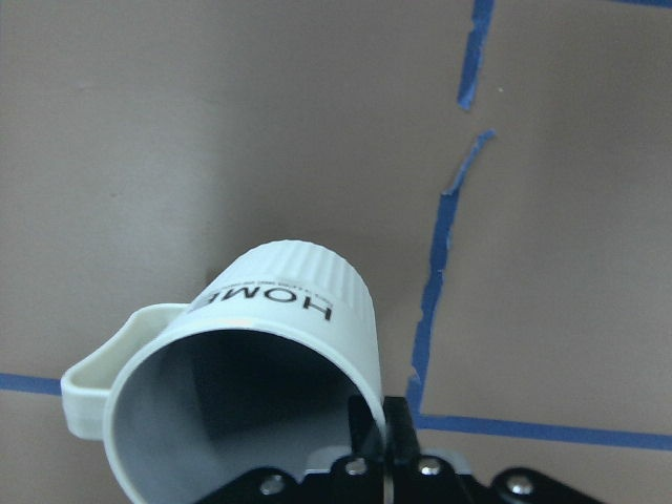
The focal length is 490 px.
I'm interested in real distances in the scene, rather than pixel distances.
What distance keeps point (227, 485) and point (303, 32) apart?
202 millimetres

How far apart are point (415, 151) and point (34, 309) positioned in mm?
217

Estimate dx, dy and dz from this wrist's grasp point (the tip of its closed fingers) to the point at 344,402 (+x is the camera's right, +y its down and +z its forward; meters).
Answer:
(-0.010, 0.006, 0.049)

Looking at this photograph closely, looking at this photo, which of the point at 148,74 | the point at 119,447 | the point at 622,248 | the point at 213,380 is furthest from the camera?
the point at 622,248

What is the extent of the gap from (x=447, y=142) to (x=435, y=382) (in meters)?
0.13

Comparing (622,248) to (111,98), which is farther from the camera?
(622,248)

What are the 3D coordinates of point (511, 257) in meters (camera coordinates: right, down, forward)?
(0.092, 0.002, 0.260)

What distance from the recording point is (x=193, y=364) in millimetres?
204

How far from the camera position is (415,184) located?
0.25 m

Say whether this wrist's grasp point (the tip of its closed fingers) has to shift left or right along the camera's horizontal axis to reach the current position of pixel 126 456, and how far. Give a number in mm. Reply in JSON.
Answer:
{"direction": "left", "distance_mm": 77}

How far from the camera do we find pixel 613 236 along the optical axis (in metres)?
0.26

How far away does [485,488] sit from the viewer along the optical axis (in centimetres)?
11.1

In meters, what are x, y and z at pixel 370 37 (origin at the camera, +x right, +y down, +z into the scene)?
(0.015, -0.105, 0.235)

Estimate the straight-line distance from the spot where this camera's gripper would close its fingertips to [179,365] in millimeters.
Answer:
83

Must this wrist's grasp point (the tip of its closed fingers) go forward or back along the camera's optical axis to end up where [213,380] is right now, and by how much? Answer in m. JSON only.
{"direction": "forward", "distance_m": 0.053}

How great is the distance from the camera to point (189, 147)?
243mm

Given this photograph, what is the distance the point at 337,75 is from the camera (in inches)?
9.37

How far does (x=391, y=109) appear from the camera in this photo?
0.794 feet

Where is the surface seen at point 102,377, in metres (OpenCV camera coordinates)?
(-0.080, 0.042, 0.165)

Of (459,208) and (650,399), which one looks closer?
(459,208)

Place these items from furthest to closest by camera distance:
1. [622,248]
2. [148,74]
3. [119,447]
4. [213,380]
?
1. [622,248]
2. [148,74]
3. [213,380]
4. [119,447]

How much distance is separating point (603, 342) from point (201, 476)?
0.22 m

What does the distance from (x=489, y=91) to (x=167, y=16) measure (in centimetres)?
16.0

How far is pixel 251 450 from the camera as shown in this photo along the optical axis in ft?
0.63

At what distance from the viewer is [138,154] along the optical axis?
0.24m

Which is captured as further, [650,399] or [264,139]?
[650,399]

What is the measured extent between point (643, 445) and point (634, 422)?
1.7 centimetres
